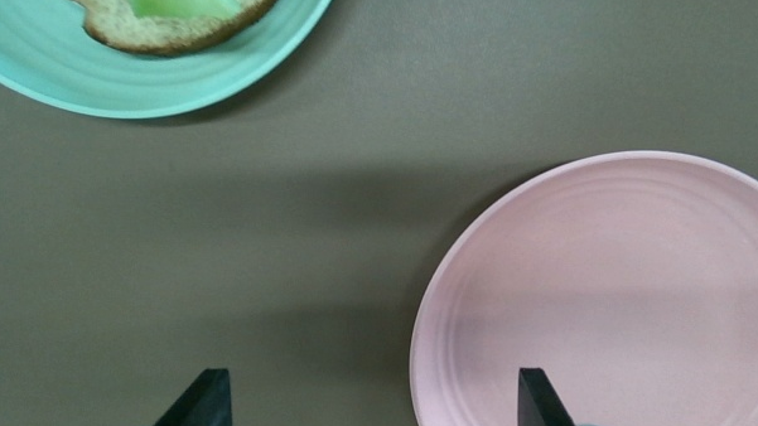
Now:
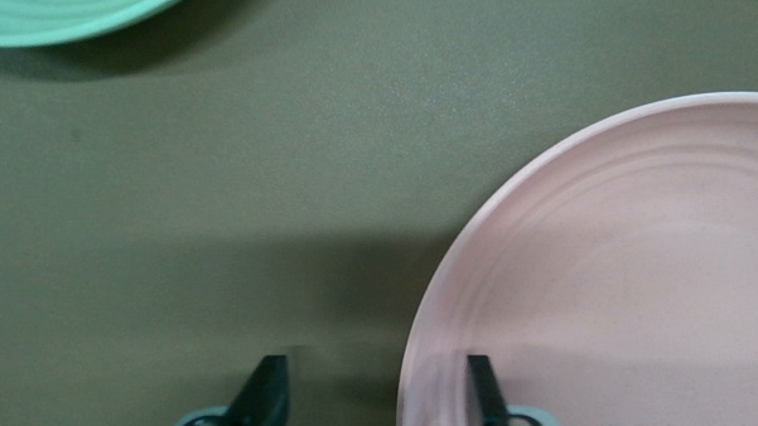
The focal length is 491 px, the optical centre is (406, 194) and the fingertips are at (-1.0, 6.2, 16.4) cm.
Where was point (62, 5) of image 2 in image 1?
[159, 73]
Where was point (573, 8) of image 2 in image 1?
[543, 70]
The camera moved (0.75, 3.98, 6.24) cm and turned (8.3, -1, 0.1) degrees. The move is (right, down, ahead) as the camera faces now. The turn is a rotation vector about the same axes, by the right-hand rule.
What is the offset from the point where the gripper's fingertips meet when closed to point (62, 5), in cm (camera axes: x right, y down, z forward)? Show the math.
Match in image 1: (159, 73)
Lens distortion: small
Corrected for the turn = (159, 73) rotated by (-8.3, 1, -0.1) degrees = (175, 147)
Parallax in y = 147 - 5 = 142 px
Pixels from centre = 147 - 194 = -47 px
Depth = (focal length * move down - pixels from centre * move ahead) / parallax = (491 * 3.98 - (-47) * 6.24) / 142 = (1954.18 - (-293.28)) / 142 = 2247.46 / 142 = 15.8 cm
Right of the camera ≈ -11.2 cm
Down from the camera ≈ -6.2 cm
Offset = (right, down, depth) - fingertips = (-11.2, -6.2, 15.8) - (-1.0, 6.2, 16.4) = (-10.2, -12.4, -0.6) cm
Between the fingers? no
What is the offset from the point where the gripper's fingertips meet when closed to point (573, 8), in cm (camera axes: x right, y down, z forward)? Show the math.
Match in image 1: (543, 70)
Lens distortion: small
Corrected for the turn = (543, 70) rotated by (-8.3, 1, -0.1) degrees = (549, 143)
Parallax in y = 143 - 8 = 135 px
Pixels from centre = 143 - 194 = -51 px
Depth = (focal length * move down - pixels from centre * move ahead) / parallax = (491 * 3.98 - (-51) * 6.24) / 135 = (1954.18 - (-318.24)) / 135 = 2272.42 / 135 = 16.8 cm
Right of the camera = (x - centre x) * depth / focal length = (573 - 406) * 16.8 / 491 = 5.7 cm
Down from the camera = (y - centre y) * depth / focal length = (8 - 194) * 16.8 / 491 = -6.4 cm
Offset = (right, down, depth) - fingertips = (5.7, -6.4, 16.8) - (-1.0, 6.2, 16.4) = (6.7, -12.6, 0.4) cm
Between the fingers? no
